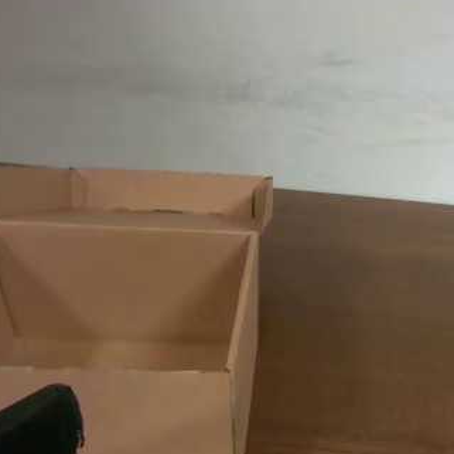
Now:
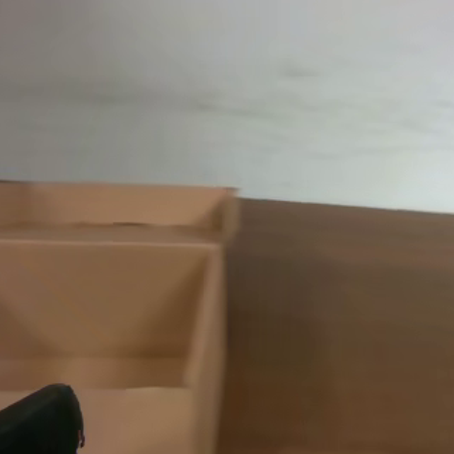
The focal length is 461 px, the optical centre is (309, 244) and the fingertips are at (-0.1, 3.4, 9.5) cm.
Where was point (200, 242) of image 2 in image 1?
[237, 230]
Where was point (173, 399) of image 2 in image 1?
[207, 384]
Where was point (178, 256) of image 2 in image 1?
[216, 243]
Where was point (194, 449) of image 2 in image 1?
[232, 433]
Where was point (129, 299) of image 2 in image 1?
[167, 284]
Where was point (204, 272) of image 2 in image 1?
[242, 259]
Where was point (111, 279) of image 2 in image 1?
[150, 264]
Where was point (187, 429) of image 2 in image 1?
[224, 414]
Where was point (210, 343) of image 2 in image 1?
[244, 330]
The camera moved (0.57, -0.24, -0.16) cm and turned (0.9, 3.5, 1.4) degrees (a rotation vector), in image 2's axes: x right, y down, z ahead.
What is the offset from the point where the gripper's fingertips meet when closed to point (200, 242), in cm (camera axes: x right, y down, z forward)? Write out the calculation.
In image 1: (237, 230)
Lens distortion: small
Corrected for the turn = (237, 230) rotated by (-0.9, -3.5, -1.4) degrees = (208, 239)
Disparity in x = 208 - 200 = 8 px, too small to triangulate
Estimated depth ~ 31.4 cm
Right of the camera = (x - centre x) * depth / focal length = (200 - 309) * 31.4 / 461 = -7.4 cm
Down from the camera = (y - centre y) * depth / focal length = (242 - 244) * 31.4 / 461 = -0.1 cm
Offset = (right, down, depth) - fingertips = (-7.4, -0.1, 31.4) - (-0.1, 3.4, 9.5) = (-7.3, -3.5, 21.9) cm
Would closing now pinch that exact spot? no
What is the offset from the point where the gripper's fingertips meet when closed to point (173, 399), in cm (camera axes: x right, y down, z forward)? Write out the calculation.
In image 1: (207, 384)
Lens distortion: small
Corrected for the turn = (207, 384) rotated by (-0.9, -3.5, -1.4) degrees = (180, 397)
Disparity in x = 180 - 173 = 7 px, too small to triangulate
Estimated depth ~ 19.1 cm
Right of the camera = (x - centre x) * depth / focal length = (173 - 309) * 19.1 / 461 = -5.6 cm
Down from the camera = (y - centre y) * depth / focal length = (399 - 244) * 19.1 / 461 = 6.4 cm
Offset = (right, down, depth) - fingertips = (-5.6, 6.4, 19.1) - (-0.1, 3.4, 9.5) = (-5.5, 3.0, 9.6) cm
Would closing now pinch that exact spot? no
